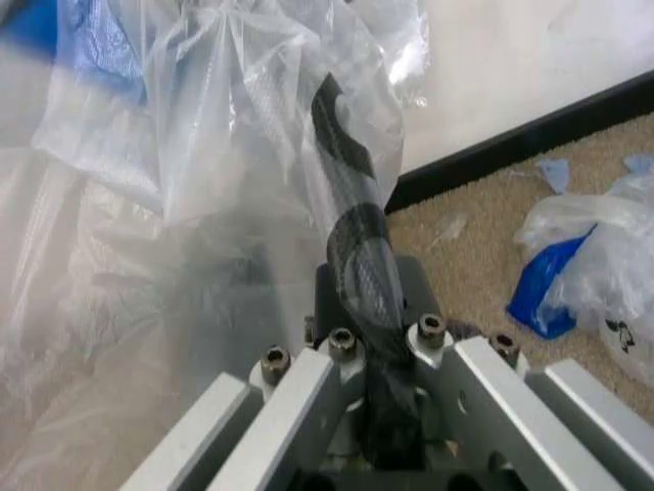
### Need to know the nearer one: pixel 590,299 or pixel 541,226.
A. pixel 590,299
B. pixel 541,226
A. pixel 590,299

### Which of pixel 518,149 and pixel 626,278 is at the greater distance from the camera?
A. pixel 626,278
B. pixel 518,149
B. pixel 518,149

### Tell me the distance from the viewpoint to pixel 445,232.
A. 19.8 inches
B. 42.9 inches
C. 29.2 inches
A. 19.8 inches

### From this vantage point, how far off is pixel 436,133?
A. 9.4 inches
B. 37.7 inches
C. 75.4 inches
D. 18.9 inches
D. 18.9 inches

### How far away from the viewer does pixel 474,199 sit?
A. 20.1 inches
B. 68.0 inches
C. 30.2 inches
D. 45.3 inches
A. 20.1 inches

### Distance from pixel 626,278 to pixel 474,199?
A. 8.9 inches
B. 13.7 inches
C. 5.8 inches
A. 8.9 inches

